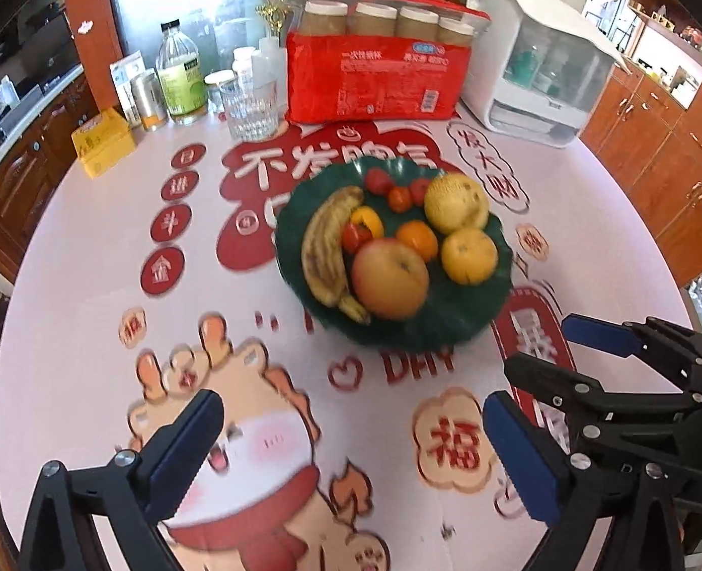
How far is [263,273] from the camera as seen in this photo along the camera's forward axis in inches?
11.32

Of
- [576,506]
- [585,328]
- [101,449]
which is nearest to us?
[576,506]

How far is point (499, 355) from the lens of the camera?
264 mm

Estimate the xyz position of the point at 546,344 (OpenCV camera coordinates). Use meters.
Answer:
(0.206, 0.059, 0.274)

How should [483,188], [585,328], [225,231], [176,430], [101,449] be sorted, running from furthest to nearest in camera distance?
[483,188]
[225,231]
[101,449]
[585,328]
[176,430]

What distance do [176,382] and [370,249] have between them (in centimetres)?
19.9

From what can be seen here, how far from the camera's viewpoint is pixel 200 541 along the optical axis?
0.161m

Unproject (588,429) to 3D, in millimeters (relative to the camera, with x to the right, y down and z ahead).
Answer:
(81, 47, 73)

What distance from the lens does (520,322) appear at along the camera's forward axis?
284 mm

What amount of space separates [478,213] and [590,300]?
0.199 meters

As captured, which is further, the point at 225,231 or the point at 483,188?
the point at 483,188

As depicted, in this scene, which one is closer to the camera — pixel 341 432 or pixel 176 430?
pixel 176 430

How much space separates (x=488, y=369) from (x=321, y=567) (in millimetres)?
224

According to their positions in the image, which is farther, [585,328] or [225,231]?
[225,231]

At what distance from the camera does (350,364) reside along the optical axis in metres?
0.251

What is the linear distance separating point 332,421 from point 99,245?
1.139 ft

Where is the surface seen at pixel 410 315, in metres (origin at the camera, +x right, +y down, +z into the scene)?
(0.048, 0.024, 0.245)

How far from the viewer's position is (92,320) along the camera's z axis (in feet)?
0.803

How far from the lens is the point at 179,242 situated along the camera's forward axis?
30.0 cm

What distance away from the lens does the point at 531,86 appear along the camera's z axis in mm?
370

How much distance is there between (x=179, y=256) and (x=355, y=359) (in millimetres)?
210

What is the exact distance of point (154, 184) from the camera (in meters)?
0.348

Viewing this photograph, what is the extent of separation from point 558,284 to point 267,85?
1.476 feet
